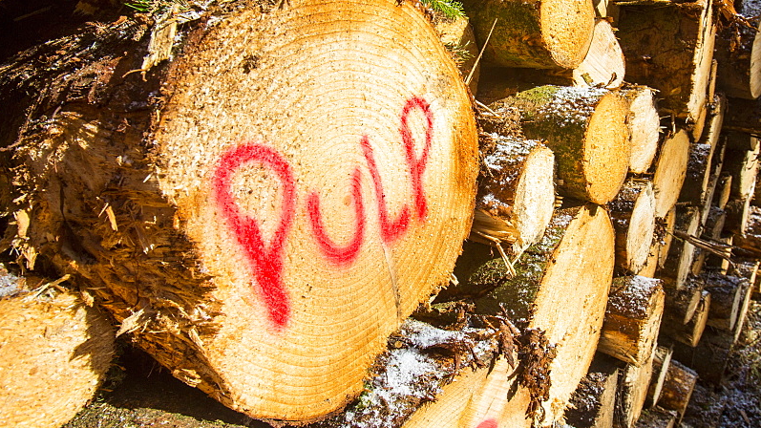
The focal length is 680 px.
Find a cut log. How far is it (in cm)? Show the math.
Location: (556, 294)
Endpoints: (542, 422), (563, 208)
Size in pixels = √((563 − 542)² + (422 − 208)²) = 215 px
Physical size ≈ 29.8 cm
Distance = focal length × physical size / size in pixels = 680 × 29.8 / 215 = 94.3 cm
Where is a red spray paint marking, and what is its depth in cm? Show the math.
Location: (251, 228)
Endpoints: (243, 144), (280, 326)
Size in pixels = √((280 − 243)² + (326 − 144)²) = 186 px
Physical size ≈ 15.8 cm
Distance = focal length × physical size / size in pixels = 680 × 15.8 / 186 = 57.8 cm
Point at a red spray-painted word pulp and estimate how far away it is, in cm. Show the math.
Location: (287, 207)
Endpoints: (238, 242), (431, 148)
Size in pixels = √((431 − 238)² + (242 − 148)²) = 215 px
Physical size ≈ 18.8 cm
Distance = focal length × physical size / size in pixels = 680 × 18.8 / 215 = 59.5 cm
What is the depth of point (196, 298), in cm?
55.4
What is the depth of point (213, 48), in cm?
52.7
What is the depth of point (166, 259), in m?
0.545
